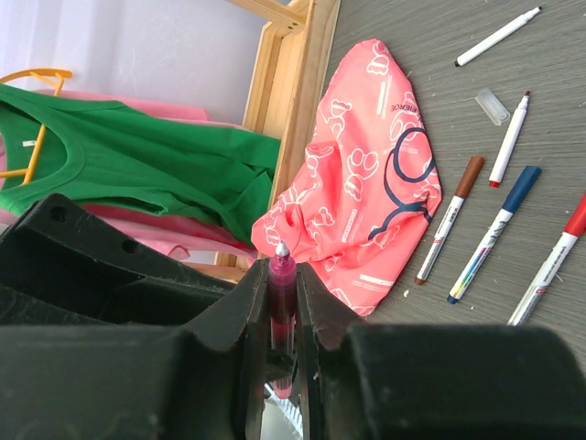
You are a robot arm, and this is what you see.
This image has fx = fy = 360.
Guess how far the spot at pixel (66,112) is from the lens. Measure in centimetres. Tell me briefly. The spot at pixel (66,112) appears at a camera distance of 58.0 centimetres.
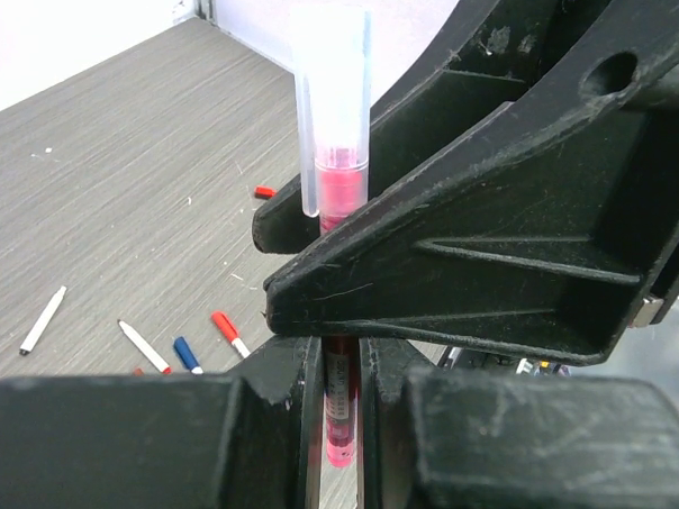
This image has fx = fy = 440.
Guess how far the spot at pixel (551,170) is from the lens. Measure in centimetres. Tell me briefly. The spot at pixel (551,170) appears at a camera distance of 8.8 centimetres.
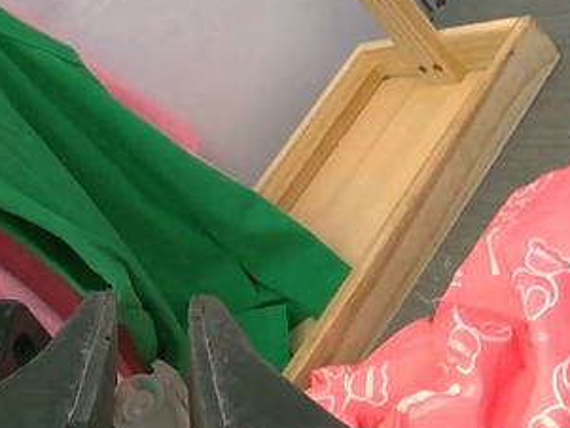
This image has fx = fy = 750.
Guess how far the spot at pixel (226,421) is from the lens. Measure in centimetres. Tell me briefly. The spot at pixel (226,421) appears at a camera distance of 8.4 centimetres.
